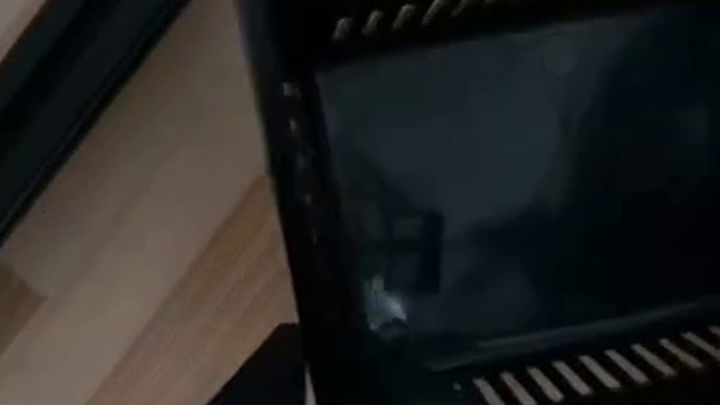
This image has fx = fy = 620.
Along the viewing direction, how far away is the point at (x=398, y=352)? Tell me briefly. 15.3 centimetres or so.
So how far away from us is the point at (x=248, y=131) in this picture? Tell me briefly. Approximately 14.8 centimetres.
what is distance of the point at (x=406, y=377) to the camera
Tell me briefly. Maybe 8.2 centimetres.
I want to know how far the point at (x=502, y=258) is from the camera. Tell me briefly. Estimated at 15.6 centimetres.
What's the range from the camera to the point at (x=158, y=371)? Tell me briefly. Around 14.9 centimetres.
